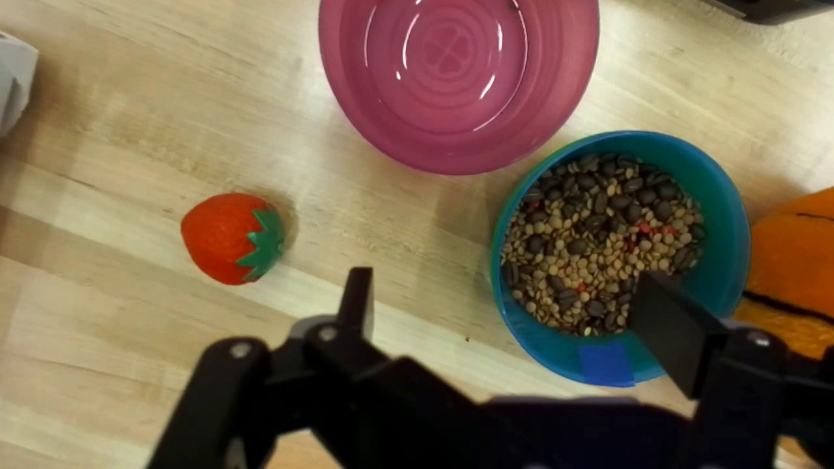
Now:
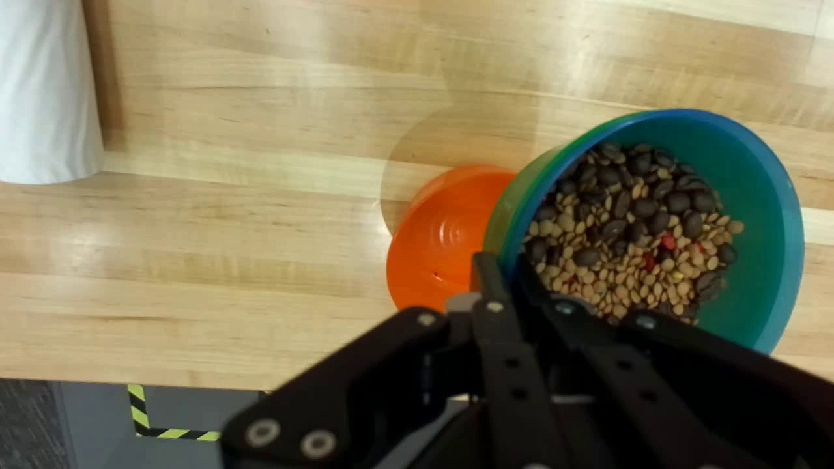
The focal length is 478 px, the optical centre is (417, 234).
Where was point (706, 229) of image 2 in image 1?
moved
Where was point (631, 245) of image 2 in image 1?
moved
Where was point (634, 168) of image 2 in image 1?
moved
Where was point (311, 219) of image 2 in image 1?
out of view
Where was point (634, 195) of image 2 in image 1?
moved
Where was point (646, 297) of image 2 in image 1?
moved
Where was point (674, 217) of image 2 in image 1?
moved
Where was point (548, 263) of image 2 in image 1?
moved
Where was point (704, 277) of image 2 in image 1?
moved
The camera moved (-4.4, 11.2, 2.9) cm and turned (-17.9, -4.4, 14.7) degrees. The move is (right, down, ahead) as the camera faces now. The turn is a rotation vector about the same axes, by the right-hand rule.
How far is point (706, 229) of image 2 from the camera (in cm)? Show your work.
In image 1: it moved, so can't triangulate
Estimated depth ≈ 19.7 cm
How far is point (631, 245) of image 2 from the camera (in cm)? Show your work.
In image 1: it moved, so can't triangulate
Estimated depth ≈ 19.2 cm
